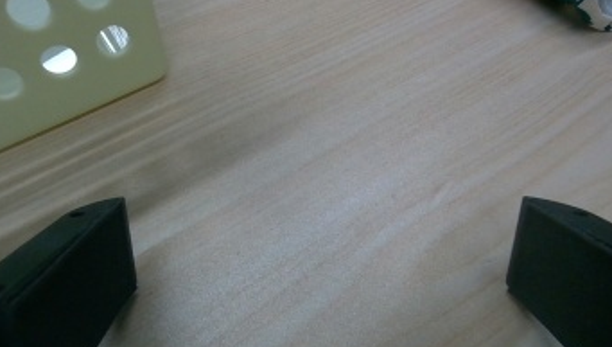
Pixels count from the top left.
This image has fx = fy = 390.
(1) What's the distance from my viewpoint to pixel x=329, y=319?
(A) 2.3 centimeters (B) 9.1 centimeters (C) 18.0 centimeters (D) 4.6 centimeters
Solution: (B) 9.1 centimeters
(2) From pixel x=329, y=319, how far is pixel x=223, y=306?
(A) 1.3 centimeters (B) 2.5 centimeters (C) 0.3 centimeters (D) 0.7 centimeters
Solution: (B) 2.5 centimeters
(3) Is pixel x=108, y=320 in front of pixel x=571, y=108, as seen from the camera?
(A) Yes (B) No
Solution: (A) Yes
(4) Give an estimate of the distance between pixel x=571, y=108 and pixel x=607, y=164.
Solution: 2.2 centimeters.
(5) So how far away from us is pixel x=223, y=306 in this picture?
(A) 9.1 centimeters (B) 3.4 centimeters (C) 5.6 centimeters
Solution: (A) 9.1 centimeters
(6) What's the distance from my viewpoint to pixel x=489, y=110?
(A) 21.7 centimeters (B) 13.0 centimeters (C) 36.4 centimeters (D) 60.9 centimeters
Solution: (B) 13.0 centimeters
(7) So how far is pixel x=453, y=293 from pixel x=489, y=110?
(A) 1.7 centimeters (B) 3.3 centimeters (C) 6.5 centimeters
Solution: (C) 6.5 centimeters
